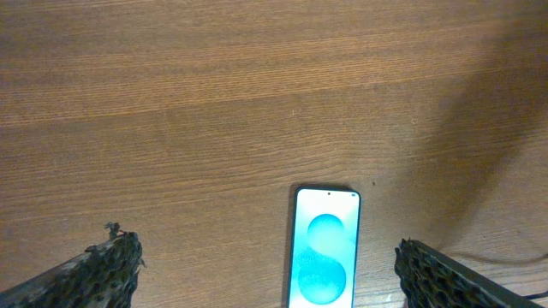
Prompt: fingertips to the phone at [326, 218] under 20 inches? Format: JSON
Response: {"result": true}

